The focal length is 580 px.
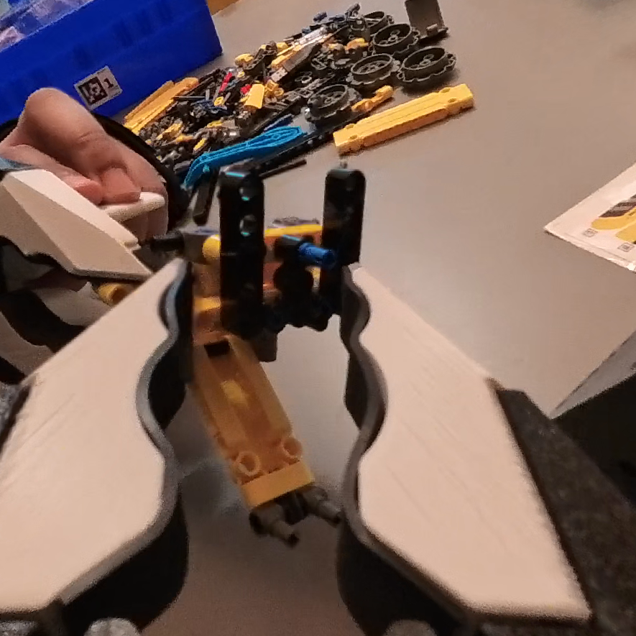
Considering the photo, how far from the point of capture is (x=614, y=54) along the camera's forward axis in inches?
14.13

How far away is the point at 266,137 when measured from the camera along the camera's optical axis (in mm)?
417

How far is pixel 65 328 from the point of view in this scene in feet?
0.659

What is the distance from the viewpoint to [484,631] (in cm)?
6.4

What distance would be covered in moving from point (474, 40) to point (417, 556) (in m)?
0.446

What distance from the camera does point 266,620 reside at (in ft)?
0.620

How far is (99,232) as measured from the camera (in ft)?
0.524

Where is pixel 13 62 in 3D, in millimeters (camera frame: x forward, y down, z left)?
(531, -245, 294)

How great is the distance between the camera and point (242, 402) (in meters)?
0.167

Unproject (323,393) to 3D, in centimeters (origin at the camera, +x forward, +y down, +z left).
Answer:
(24.9, 3.2, 0.0)

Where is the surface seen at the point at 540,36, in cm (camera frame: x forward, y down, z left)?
(40.7, -19.1, -14.6)

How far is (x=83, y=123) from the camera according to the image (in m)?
0.197

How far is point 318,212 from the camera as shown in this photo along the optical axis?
34.8 centimetres
